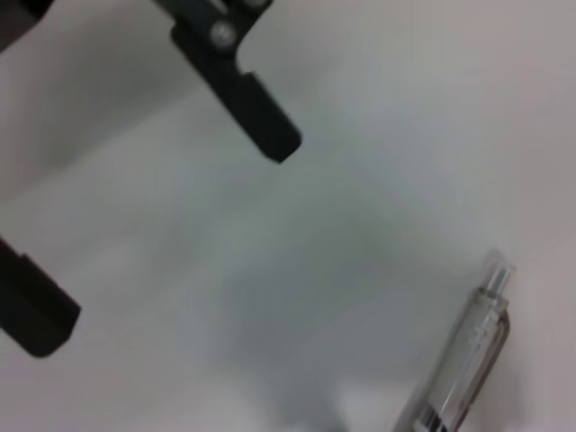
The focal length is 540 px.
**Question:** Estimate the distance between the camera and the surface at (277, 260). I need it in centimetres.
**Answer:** 19.7 centimeters

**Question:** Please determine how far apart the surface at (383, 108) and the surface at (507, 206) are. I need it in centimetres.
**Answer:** 5.7 centimeters

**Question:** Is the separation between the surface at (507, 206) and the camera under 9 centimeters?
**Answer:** no

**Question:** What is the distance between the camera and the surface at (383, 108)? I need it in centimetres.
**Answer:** 19.8 centimeters

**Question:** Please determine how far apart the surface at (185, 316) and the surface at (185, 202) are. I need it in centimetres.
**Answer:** 4.1 centimeters

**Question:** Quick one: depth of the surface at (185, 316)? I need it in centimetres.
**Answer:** 19.5 centimeters

